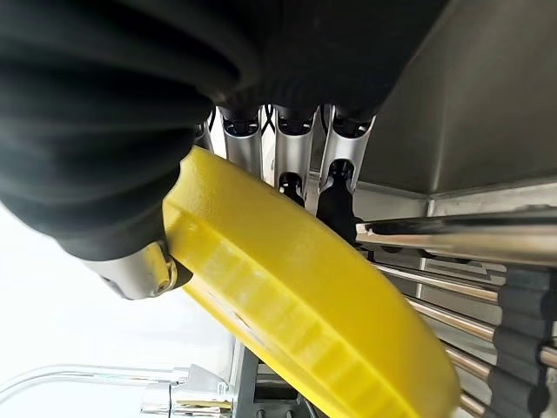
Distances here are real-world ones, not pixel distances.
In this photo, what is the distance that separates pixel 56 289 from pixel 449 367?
0.537 metres

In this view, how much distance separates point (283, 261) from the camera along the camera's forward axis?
0.288ft

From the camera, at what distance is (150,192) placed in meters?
0.060

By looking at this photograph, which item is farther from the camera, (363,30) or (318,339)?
(318,339)

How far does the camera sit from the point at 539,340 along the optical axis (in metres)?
0.113

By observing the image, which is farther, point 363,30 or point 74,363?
point 74,363

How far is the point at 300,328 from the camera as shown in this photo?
0.296 ft

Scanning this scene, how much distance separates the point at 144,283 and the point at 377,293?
7.7 centimetres

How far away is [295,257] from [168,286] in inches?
1.82

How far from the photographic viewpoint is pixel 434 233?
149 mm

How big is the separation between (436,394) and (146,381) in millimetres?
503

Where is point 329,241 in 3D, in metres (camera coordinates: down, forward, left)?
(0.007, 0.094, -0.022)

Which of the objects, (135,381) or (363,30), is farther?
(135,381)

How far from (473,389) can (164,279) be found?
17.3 cm

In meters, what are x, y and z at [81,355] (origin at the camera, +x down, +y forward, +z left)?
(0.221, 0.460, 0.304)

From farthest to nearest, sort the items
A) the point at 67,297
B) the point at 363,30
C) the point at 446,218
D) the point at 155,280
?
the point at 67,297 > the point at 446,218 > the point at 155,280 > the point at 363,30

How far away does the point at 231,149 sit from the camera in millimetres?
135

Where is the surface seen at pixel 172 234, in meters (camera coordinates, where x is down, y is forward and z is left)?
(0.004, 0.094, 0.032)

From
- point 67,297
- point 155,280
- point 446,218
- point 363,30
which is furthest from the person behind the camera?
point 67,297

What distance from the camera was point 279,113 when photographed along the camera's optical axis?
10.8 cm

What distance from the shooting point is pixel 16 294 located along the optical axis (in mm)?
442

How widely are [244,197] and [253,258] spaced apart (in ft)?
0.070

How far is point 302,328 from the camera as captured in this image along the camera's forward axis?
0.296 ft
